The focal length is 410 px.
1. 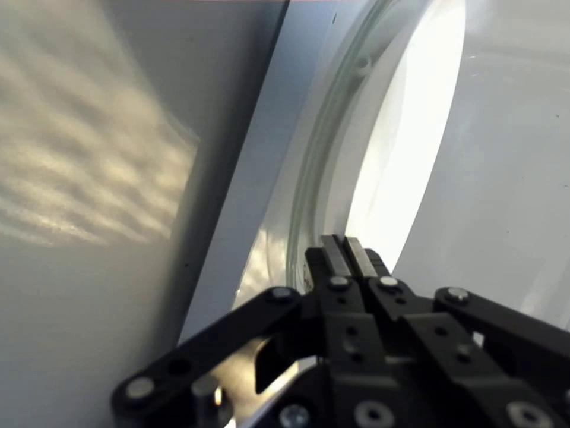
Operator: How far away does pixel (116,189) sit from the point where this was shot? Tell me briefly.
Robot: 0.177 metres or so.
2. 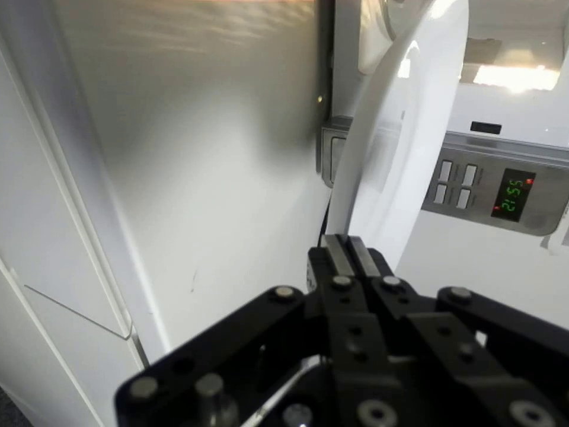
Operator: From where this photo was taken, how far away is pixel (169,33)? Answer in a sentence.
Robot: It's roughly 0.239 metres from the lens.
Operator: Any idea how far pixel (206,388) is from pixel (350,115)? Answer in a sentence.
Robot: It's about 0.410 metres.
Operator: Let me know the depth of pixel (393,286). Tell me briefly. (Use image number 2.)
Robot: About 0.126 metres from the camera.
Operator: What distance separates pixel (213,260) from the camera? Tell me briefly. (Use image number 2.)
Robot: Estimated at 0.344 metres.
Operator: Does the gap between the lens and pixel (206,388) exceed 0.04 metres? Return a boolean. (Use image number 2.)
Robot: true
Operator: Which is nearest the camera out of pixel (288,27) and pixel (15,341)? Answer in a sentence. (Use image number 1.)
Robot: It's pixel (15,341).
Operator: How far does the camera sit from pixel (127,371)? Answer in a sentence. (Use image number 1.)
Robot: Pixel (127,371) sits about 0.231 metres away.
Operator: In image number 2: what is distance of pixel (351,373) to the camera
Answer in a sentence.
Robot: The depth is 0.081 metres.
